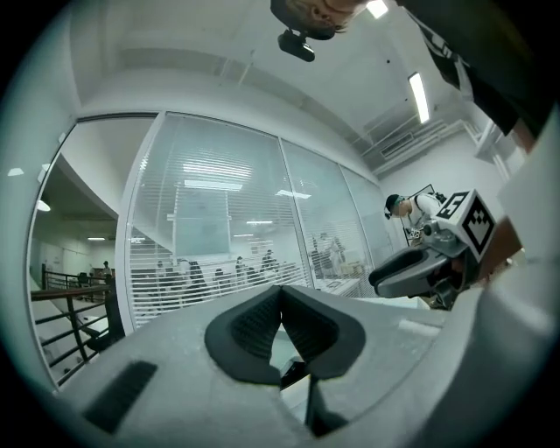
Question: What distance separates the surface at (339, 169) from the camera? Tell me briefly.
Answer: Maybe 177.0 cm.

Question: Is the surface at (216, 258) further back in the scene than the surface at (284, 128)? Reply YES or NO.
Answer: NO.

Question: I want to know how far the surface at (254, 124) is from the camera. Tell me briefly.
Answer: That's 110.7 cm.

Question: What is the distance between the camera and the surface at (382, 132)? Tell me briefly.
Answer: It's about 224.7 cm away.

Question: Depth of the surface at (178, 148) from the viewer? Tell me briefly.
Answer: I'd estimate 68.2 cm.

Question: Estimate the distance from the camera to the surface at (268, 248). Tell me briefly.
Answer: The camera is 83.7 cm from the surface at (268, 248).

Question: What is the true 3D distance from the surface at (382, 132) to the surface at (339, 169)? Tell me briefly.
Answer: approx 205.8 cm

